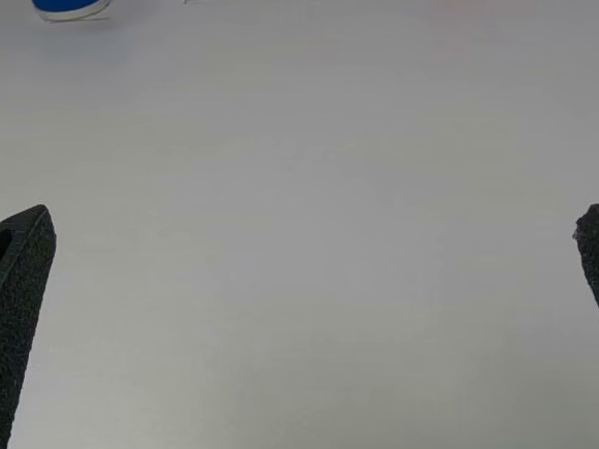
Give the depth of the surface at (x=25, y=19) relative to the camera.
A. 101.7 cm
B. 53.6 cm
B
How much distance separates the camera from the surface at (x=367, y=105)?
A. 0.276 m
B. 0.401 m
B
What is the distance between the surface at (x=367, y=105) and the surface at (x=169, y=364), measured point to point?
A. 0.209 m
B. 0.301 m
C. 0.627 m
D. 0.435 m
A
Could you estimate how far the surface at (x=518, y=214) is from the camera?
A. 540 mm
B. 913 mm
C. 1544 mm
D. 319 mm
D
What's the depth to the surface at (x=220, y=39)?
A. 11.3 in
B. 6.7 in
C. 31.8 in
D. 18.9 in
D
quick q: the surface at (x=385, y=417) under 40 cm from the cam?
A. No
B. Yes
B
